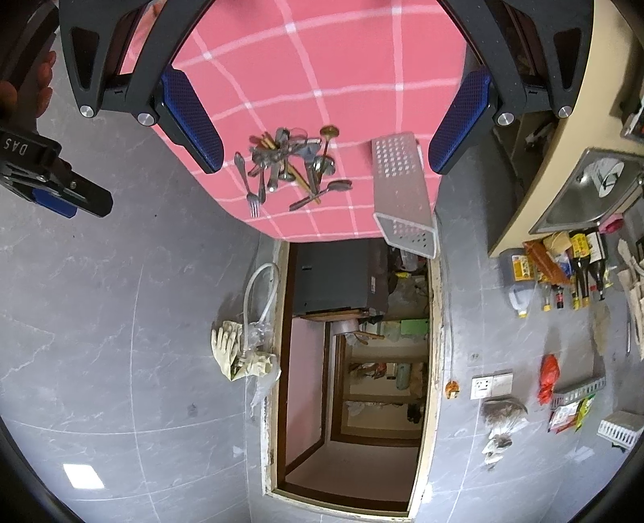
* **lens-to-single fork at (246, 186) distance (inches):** 18.8
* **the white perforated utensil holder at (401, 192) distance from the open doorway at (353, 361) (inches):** 86.5
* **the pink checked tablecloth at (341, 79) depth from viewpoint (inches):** 9.9
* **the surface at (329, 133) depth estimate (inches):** 13.6
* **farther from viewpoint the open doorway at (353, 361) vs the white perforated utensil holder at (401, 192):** open doorway
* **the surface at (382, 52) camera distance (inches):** 8.2
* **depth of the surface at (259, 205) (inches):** 21.9
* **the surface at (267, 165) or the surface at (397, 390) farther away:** surface at (397, 390)
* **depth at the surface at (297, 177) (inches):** 18.1
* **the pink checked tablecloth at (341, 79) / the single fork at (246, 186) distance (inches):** 11.8
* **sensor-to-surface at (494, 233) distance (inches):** 33.3
